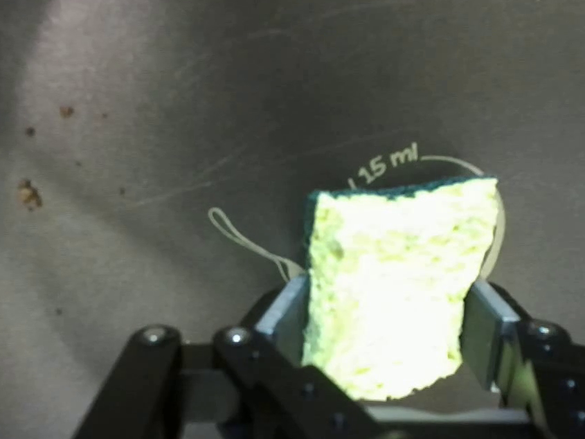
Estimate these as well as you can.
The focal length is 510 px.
the sponge at <400, 282> how wide
(in meters) Format: JSON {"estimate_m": 0.046}
I need the actual distance from the printed marking at <388, 163> to the sponge at <400, 282>, not the on-screen one. (in meters) Format: JSON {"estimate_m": 0.035}
Estimate depth: the printed marking at <388, 163>. (in meters) Format: JSON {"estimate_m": 0.147}
camera to the sponge at <400, 282> distance pls
(in meters) Format: JSON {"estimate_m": 0.141}
